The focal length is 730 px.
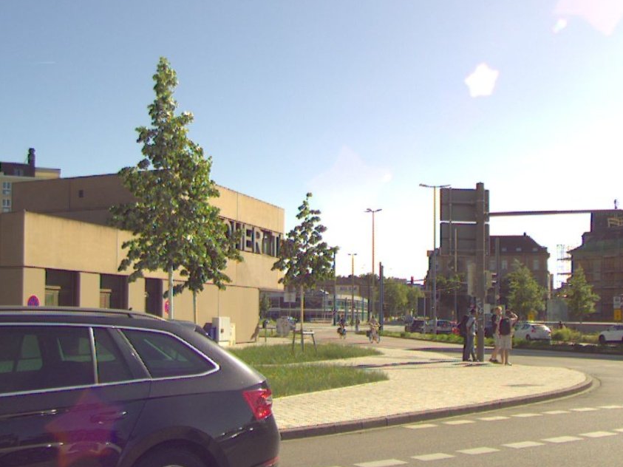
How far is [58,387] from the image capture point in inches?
154

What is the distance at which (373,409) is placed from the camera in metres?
10.4

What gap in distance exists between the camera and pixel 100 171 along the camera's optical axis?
3260 centimetres

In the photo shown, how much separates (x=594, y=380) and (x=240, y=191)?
79.8ft

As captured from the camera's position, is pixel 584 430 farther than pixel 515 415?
No

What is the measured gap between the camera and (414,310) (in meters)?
62.9

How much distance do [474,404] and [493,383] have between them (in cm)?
307

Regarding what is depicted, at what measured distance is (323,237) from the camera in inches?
1037

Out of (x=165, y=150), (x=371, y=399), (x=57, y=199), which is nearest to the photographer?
(x=371, y=399)

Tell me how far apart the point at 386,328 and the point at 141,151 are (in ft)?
182

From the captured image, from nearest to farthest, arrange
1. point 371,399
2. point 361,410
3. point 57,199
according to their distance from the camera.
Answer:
point 361,410 → point 371,399 → point 57,199

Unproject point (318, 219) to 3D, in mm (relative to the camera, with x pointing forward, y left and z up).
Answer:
(27064, -245, 478)

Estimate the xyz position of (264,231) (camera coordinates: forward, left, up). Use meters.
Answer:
(41.80, 2.72, 0.08)

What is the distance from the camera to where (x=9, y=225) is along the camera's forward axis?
2280 cm

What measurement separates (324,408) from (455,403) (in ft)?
7.76

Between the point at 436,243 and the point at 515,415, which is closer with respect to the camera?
the point at 515,415

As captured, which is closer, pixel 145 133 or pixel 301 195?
pixel 145 133

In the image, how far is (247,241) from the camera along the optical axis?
128ft

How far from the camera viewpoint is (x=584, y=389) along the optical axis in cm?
1447

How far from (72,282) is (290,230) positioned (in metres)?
8.08

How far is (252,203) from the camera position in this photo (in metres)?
39.7

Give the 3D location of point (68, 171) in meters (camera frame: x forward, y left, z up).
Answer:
(33.27, 11.31, 2.76)

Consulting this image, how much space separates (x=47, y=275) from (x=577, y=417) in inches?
745
